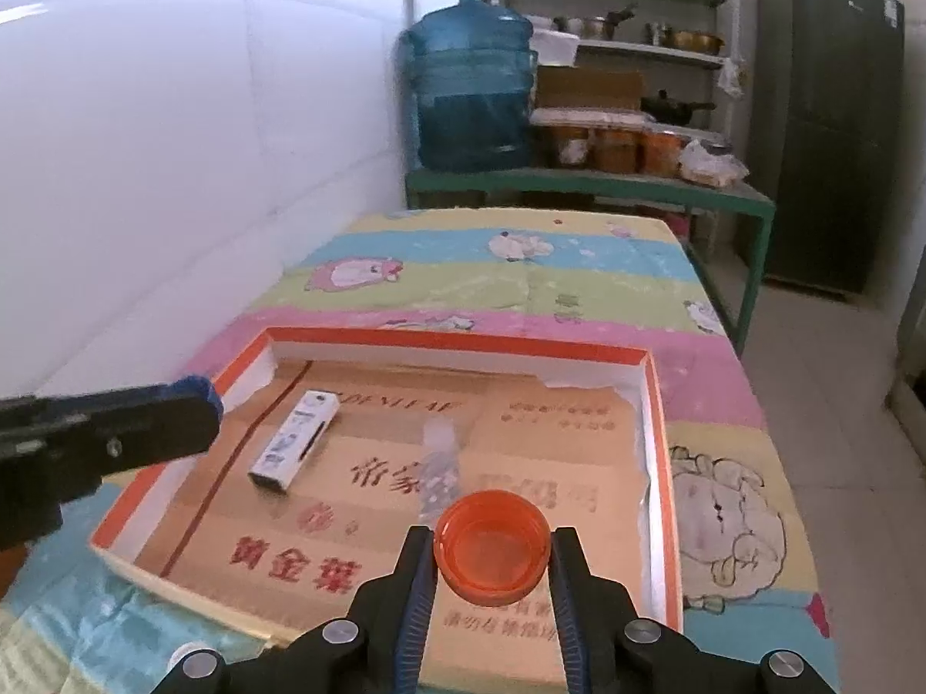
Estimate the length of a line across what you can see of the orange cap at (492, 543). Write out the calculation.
True size ≈ 3.0 cm
Endpoints: (489, 606), (495, 489)
Apparent size = √((495 − 489)² + (606 − 489)²) = 117 px
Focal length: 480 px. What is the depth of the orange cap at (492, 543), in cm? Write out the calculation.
Distance = focal length × true size / apparent size = 480 × 3.0 / 117 = 12.3 cm
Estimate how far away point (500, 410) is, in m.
0.309
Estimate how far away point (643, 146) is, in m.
0.880
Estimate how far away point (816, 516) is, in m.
0.846
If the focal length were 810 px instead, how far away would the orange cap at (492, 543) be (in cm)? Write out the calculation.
Distance = focal length × true size / apparent size = 810 × 3.0 / 117 = 20.8 cm
